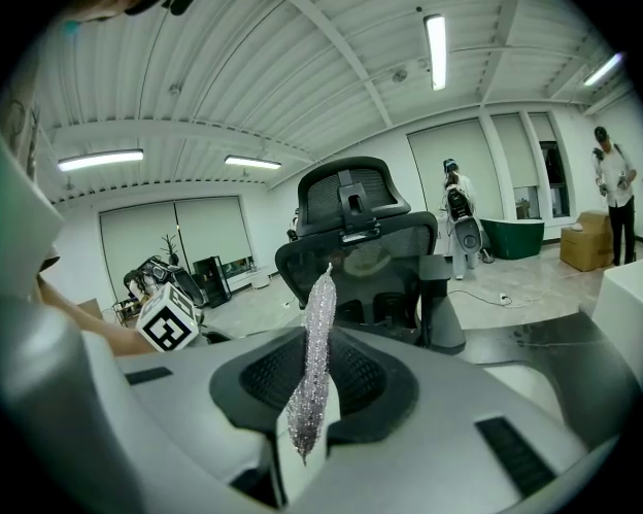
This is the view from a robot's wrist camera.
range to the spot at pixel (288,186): 4.22 m
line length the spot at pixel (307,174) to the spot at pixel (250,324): 2.24 m
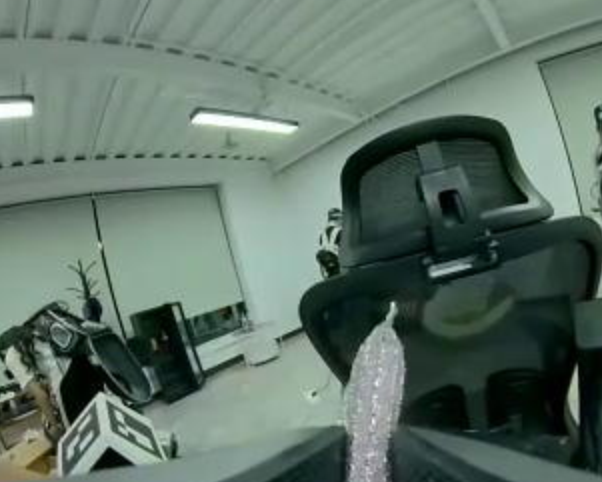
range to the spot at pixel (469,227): 0.33 m
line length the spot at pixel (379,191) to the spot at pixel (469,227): 0.16 m
